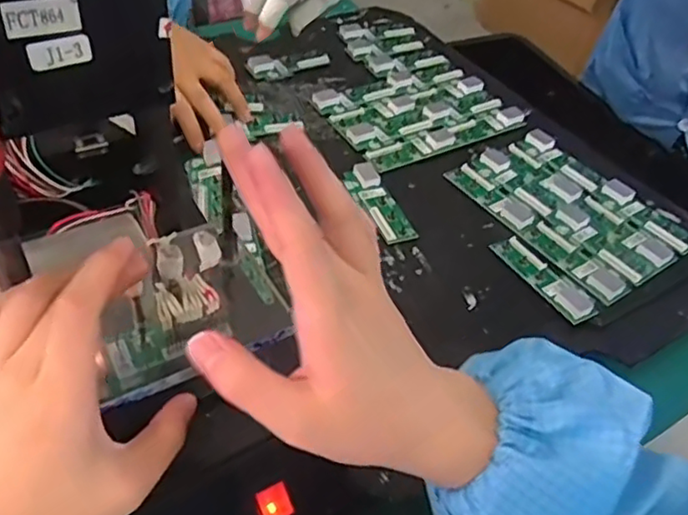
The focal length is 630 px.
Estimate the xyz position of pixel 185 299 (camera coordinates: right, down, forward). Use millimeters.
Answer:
(-86, 23, 342)

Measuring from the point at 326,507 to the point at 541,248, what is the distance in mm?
306

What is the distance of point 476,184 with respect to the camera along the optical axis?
0.62m

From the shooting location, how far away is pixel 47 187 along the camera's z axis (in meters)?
0.50

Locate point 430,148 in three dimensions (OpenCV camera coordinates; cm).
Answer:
(8.9, -11.3, 65.2)

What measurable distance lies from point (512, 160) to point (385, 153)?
0.13 m

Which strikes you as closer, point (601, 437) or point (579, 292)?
point (601, 437)

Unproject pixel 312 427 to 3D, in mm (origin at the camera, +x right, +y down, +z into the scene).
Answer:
(-13, 71, 261)

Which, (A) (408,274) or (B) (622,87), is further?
(B) (622,87)

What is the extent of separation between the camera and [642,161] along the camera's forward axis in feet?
3.46

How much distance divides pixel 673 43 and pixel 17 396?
2.966 ft

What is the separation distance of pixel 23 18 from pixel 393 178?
39.8 cm

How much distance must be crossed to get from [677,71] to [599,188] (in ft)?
1.29

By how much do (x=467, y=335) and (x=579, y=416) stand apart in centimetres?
21.4

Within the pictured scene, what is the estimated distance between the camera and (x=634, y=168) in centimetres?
107.5

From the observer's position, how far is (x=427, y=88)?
28.70 inches

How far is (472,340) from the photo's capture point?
0.49m

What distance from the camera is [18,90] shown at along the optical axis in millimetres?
275

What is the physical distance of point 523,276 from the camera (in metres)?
0.54

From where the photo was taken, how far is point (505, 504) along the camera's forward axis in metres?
0.27

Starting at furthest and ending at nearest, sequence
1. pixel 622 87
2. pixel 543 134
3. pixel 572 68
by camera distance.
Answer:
pixel 572 68 > pixel 622 87 > pixel 543 134

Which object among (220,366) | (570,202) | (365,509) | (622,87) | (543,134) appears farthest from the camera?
(622,87)

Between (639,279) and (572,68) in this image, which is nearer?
(639,279)
